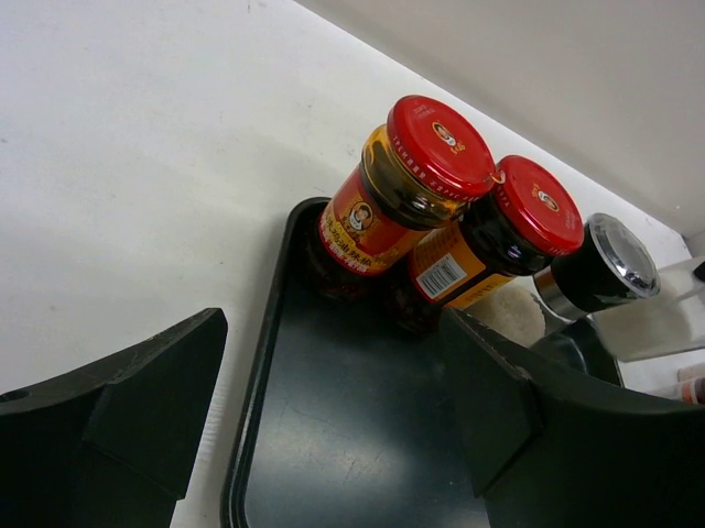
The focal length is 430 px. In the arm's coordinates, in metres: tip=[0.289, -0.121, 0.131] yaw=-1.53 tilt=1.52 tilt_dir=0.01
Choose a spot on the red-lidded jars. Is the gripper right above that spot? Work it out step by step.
Red-lidded jars: at (425, 165)
Where the gripper would land: (225, 411)
Gap right in the image ≈ 0.038 m
Gap up in the image ≈ 0.084 m
Image right, in the arm's axes = (cos(yaw), sin(yaw)) = (cos(-1.53), sin(-1.53)) = (0.041, -0.999)
Image up, in the arm's axes = (-sin(yaw), cos(yaw)) = (0.999, 0.041)
Move = gap right · image right + gap up · image up = 0.038 · (0.041, -0.999) + 0.084 · (0.999, 0.041) = (0.085, -0.035) m
New position = tip + move = (0.289, -0.121) + (0.085, -0.035) = (0.374, -0.156) m
Distance to move = √(0.085² + (-0.035)²) = 0.092 m
Lined up (within 0.02 m)? 0.092 ≥ 0.02, so no
